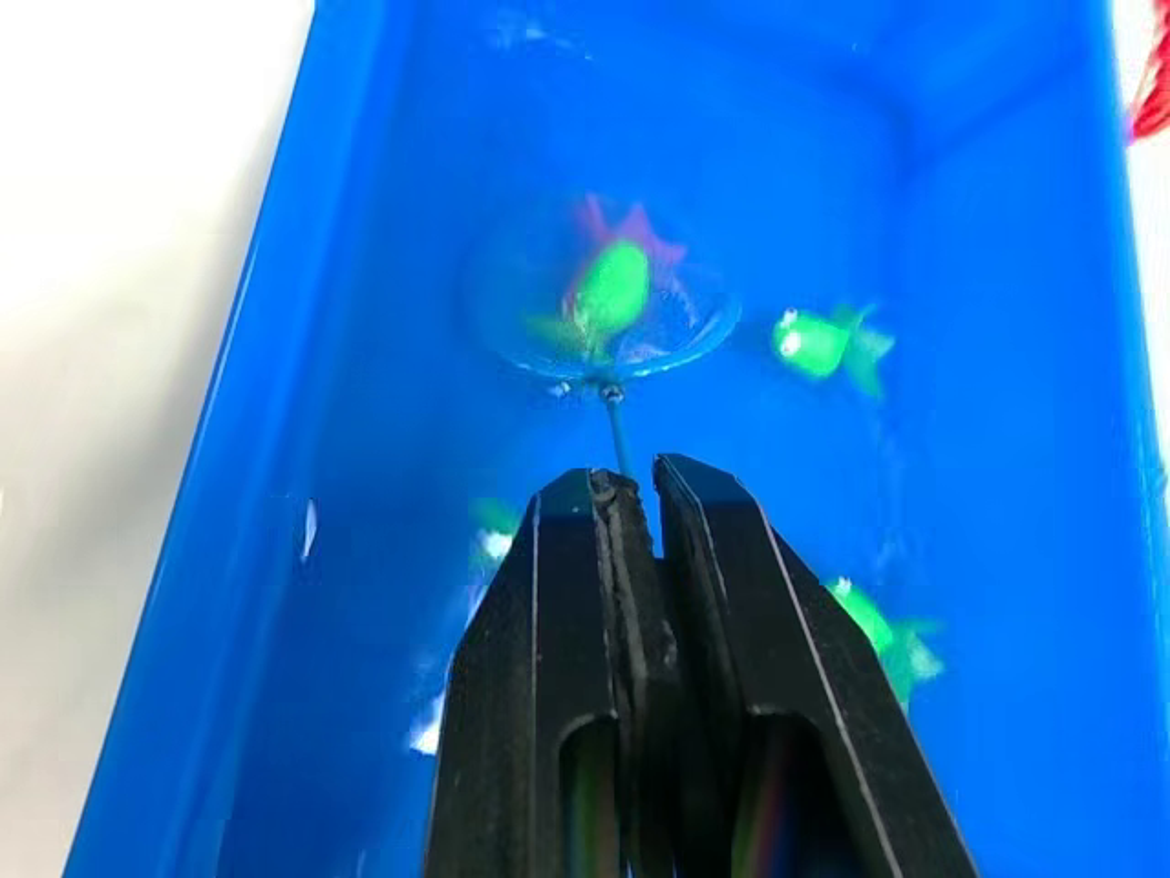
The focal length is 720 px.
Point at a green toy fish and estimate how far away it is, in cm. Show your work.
Position in the image: (607, 297)
Edge pixels: (576, 279), (625, 330)
Span in the image = sqrt((625 - 576)^2 + (330 - 279)^2) = 71 px
Actual span: about 1.8 cm
Depth = focal length * actual span / span in the image = 720 * 1.8 / 71 = 18.3 cm
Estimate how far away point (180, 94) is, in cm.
18.1
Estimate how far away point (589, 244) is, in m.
0.188
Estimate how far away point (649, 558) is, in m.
0.073
